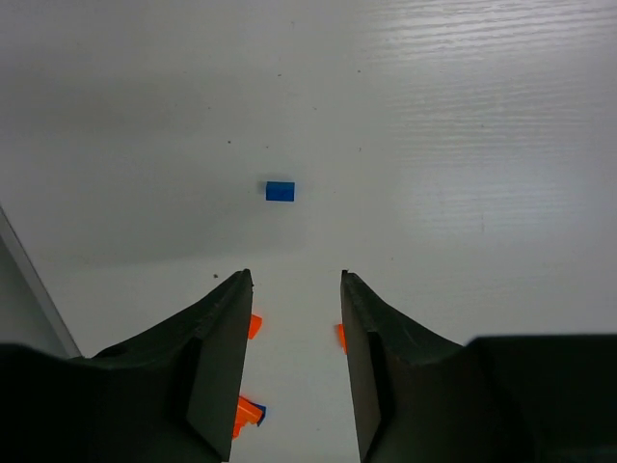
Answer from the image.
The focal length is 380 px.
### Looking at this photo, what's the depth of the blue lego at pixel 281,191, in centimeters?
Maybe 20.7 cm.

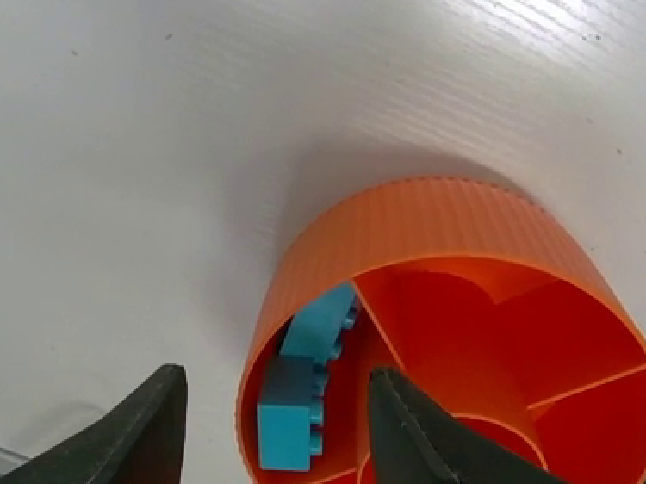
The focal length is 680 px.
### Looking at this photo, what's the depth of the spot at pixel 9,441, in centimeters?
Maybe 37.3 cm.

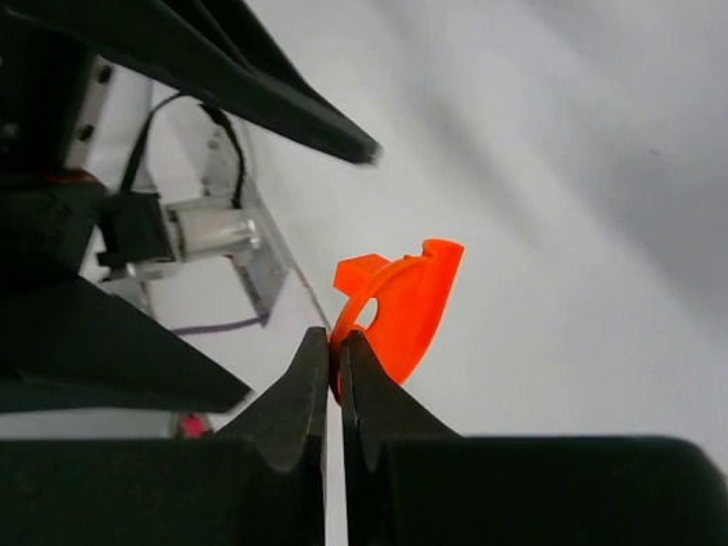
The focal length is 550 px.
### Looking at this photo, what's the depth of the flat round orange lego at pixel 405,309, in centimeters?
Maybe 15.7 cm.

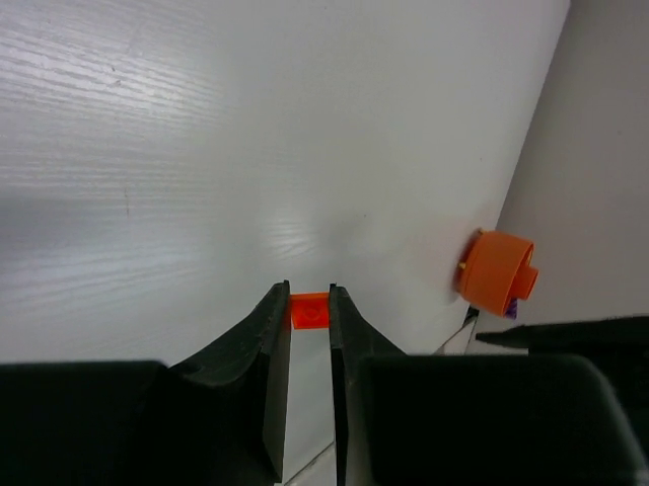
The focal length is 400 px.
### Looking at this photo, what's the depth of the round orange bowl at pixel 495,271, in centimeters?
Maybe 67.8 cm.

